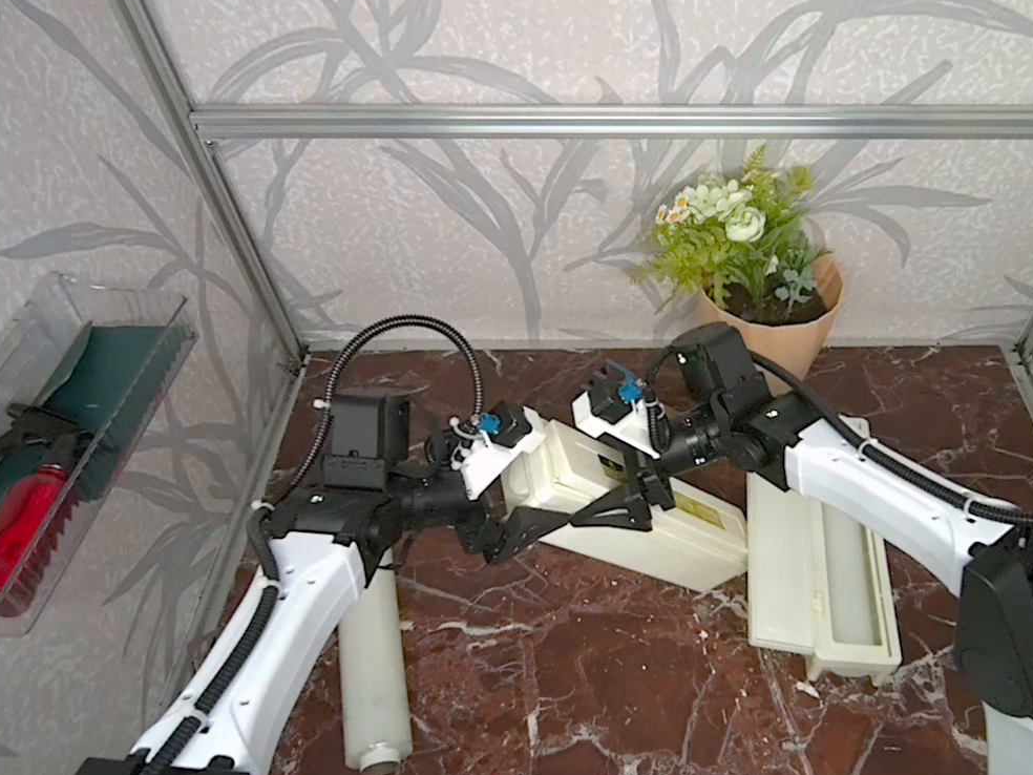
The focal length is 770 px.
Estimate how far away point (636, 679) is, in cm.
89.4
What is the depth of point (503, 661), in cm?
91.0
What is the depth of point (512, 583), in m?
0.97
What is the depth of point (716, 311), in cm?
102.3
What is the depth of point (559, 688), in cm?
88.9
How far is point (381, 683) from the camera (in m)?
0.85
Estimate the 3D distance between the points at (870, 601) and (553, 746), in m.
0.39
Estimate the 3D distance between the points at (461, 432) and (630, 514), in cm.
18.2
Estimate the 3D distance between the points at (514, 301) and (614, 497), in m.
0.58
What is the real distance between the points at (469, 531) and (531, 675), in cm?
27.1
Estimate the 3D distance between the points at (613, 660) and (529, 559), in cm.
17.2
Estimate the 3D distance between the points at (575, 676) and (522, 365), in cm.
50.6
